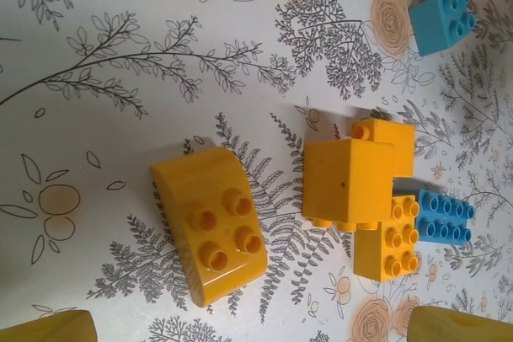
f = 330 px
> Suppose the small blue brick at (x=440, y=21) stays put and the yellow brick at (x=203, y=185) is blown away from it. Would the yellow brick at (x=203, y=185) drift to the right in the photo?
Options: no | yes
no
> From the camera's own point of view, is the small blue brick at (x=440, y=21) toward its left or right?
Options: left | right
right
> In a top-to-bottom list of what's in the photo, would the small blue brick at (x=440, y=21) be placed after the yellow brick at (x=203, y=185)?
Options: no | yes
no
